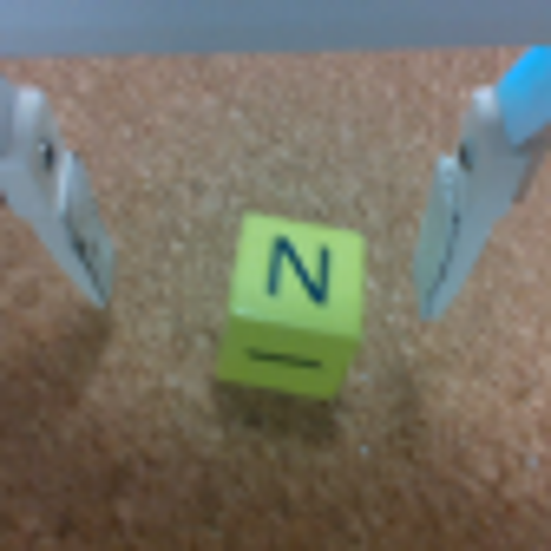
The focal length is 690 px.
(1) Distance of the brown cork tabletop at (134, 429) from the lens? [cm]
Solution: Its depth is about 18.2 cm.
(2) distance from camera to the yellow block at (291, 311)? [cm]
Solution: Maybe 16.6 cm.
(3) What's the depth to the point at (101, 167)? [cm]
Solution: Estimated at 23.3 cm.
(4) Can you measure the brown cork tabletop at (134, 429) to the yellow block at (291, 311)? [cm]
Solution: Best guess: 5.5 cm.
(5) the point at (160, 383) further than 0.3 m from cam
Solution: No.
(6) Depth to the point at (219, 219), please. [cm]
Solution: Estimated at 22.9 cm.
